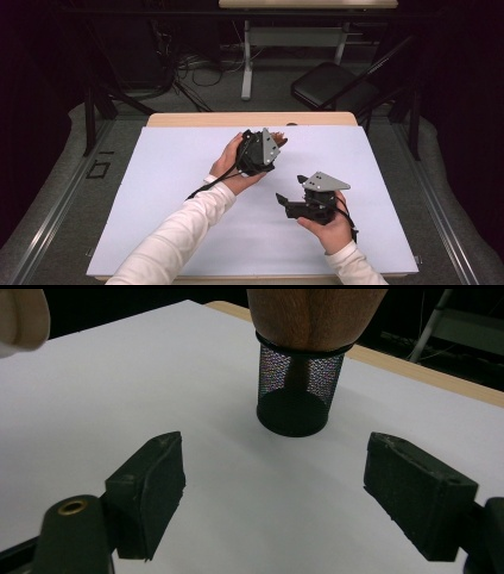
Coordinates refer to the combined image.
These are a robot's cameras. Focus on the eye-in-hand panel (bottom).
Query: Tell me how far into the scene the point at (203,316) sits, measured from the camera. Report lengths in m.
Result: Maybe 0.51 m.
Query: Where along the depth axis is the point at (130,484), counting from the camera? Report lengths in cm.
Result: Maybe 6 cm.
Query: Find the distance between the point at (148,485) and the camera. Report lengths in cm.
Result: Close to 7 cm.
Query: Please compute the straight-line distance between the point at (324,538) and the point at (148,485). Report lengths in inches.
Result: I'd say 7 in.
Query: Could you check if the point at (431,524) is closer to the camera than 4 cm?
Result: No
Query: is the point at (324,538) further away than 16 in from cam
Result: No
